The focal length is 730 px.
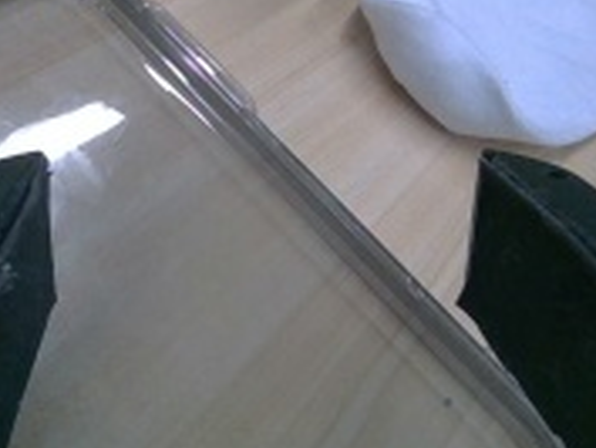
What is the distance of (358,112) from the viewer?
0.212 m

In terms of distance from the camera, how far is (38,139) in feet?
0.514

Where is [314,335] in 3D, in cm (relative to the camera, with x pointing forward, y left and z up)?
(17.1, -0.3, -2.5)

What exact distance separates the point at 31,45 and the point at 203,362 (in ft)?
0.276

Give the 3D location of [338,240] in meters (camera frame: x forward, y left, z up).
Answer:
(0.186, -0.009, -0.004)

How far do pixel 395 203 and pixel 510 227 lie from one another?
11.0cm

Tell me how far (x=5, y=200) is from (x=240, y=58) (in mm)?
125

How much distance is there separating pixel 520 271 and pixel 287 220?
0.093 metres

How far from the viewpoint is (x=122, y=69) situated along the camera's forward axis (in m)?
0.175

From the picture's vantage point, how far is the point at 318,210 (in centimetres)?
18.6

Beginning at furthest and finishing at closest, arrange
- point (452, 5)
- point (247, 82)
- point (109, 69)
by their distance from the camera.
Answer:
point (452, 5)
point (247, 82)
point (109, 69)

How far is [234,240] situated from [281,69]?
0.060m

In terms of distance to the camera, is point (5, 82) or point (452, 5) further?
point (452, 5)

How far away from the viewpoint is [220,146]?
180 millimetres

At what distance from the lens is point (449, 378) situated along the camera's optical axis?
0.604ft

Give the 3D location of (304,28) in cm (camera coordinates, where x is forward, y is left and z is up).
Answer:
(21.7, -0.2, 5.9)

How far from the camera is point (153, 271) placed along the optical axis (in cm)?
15.7

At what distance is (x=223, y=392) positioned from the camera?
6.06 inches

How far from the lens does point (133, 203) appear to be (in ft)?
0.531

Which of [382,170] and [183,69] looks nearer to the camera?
[183,69]

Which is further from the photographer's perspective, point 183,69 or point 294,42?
point 294,42

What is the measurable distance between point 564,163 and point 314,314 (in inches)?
4.62

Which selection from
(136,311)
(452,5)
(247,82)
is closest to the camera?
(136,311)
